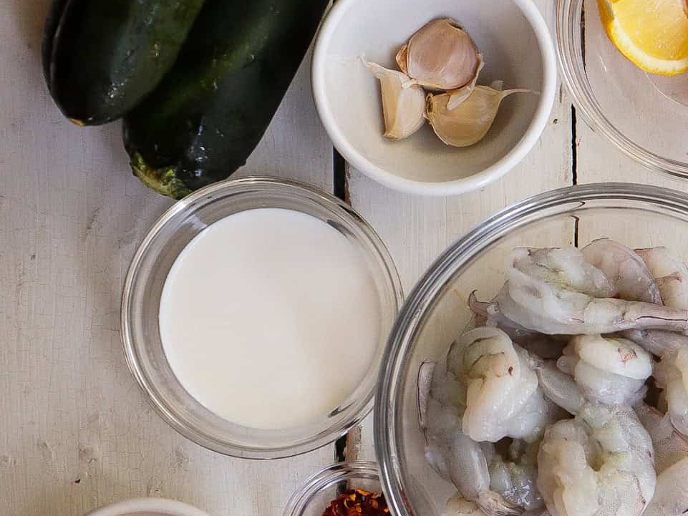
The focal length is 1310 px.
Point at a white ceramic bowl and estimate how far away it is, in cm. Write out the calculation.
Location: (393, 26)
Endpoints: (321, 119), (545, 23)
Size in the image = √((545 − 321)² + (119 − 23)²) = 244 px
True size ≈ 9.8 cm
Depth = focal length × true size ÷ size in the image = 1310 × 9.8 ÷ 244 = 52.6 cm
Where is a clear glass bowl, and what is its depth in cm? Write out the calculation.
Location: (149, 304)
Endpoints: (214, 448), (270, 177)
Size in the image = √((270 − 214)² + (448 − 177)²) = 277 px
True size ≈ 11.6 cm
Depth = focal length × true size ÷ size in the image = 1310 × 11.6 ÷ 277 = 54.9 cm
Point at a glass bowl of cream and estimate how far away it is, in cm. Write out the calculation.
Location: (260, 317)
Endpoints: (230, 454), (288, 183)
Size in the image = √((288 − 230)² + (454 − 183)²) = 277 px
True size ≈ 11.6 cm
Depth = focal length × true size ÷ size in the image = 1310 × 11.6 ÷ 277 = 54.9 cm
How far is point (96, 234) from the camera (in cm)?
55.4
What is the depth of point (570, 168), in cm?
56.3
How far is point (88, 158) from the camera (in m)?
0.553
